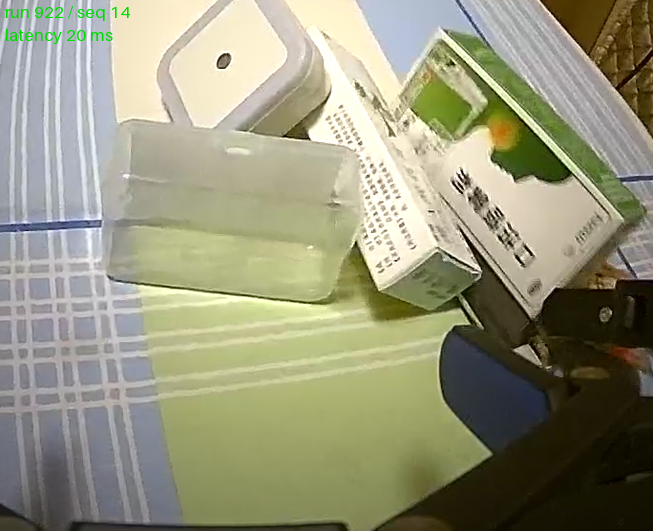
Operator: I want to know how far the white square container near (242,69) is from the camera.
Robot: around 26.8 cm
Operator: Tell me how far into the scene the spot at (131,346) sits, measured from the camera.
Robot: around 23.2 cm
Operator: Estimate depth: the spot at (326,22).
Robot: around 37.9 cm
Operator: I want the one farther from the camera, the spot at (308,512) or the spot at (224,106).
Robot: the spot at (224,106)
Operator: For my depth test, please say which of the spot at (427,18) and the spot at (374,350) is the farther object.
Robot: the spot at (427,18)
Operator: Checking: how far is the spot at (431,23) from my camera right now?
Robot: around 40.6 cm
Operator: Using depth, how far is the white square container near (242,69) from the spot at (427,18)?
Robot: around 18.2 cm
